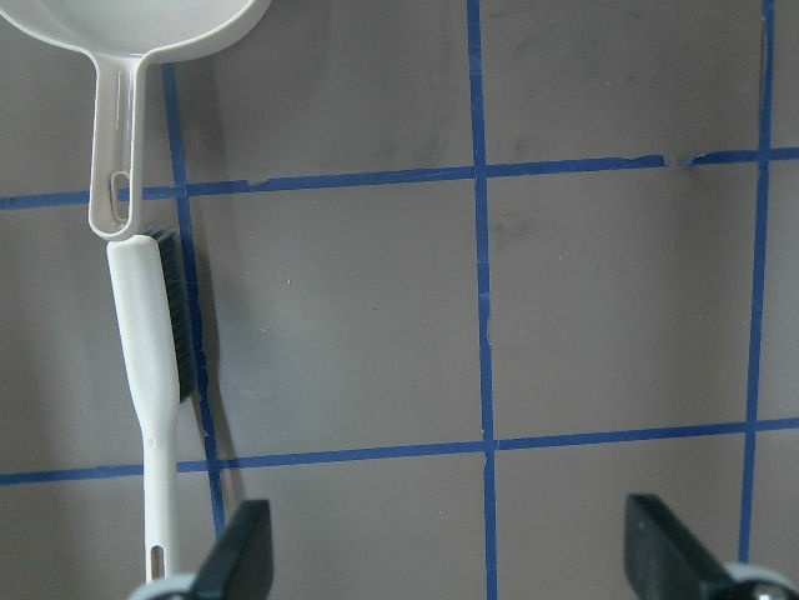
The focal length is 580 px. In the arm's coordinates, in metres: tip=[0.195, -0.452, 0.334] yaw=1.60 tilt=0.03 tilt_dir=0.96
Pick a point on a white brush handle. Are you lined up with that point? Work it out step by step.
White brush handle: at (134, 259)
Spot straight below the gripper: (409, 325)
Offset right in the image: about -0.200 m
Offset up in the image: about 0.063 m
Image right, in the arm's axes = (cos(yaw), sin(yaw)) = (cos(1.60), sin(1.60)) = (-0.029, 1.000)
Image up, in the arm's axes = (-sin(yaw), cos(yaw)) = (-1.000, -0.029)
Move = offset right * image right + offset up * image up = -0.200 * (-0.029, 1.000) + 0.063 * (-1.000, -0.029) = (-0.057, -0.202) m
Goal = tip + move = (0.195, -0.452) + (-0.057, -0.202) = (0.138, -0.654) m
Distance to move = sqrt((-0.057)^2 + (-0.202)^2) = 0.210 m
Lined up (within 0.02 m)? 0.210 >= 0.02, so no
